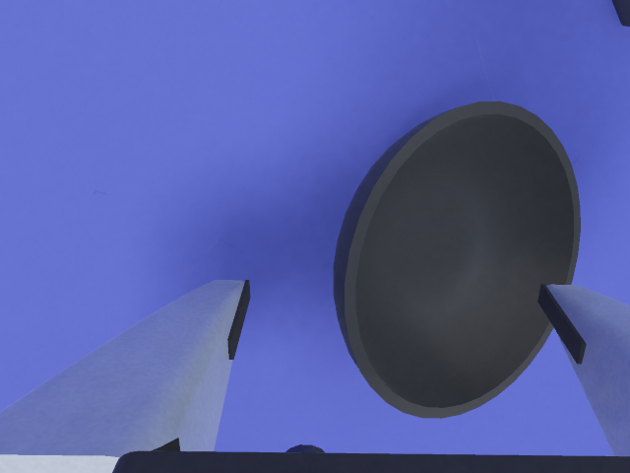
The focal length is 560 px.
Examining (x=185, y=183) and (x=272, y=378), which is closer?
(x=185, y=183)

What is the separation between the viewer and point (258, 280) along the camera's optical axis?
0.466ft

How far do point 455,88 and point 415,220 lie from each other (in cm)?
4.0

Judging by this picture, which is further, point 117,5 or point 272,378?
point 272,378

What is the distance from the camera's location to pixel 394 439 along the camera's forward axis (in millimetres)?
180

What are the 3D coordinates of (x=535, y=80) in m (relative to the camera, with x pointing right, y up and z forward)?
(0.071, 0.050, 0.178)

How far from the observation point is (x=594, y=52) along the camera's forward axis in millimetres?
190

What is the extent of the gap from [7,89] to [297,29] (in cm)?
6.3

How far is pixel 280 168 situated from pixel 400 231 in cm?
4.0

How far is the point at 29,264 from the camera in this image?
11.5 centimetres

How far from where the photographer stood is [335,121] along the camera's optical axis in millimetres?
144

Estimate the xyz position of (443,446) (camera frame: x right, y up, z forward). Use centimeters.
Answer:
(4.4, -7.2, 19.3)

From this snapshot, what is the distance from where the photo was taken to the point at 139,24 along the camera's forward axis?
11.6 cm

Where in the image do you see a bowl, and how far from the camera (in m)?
(456,257), 0.171 m

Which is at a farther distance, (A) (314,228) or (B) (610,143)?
(B) (610,143)

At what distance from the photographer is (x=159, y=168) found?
124 millimetres

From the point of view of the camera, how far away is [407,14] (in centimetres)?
14.8

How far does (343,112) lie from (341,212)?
26 millimetres
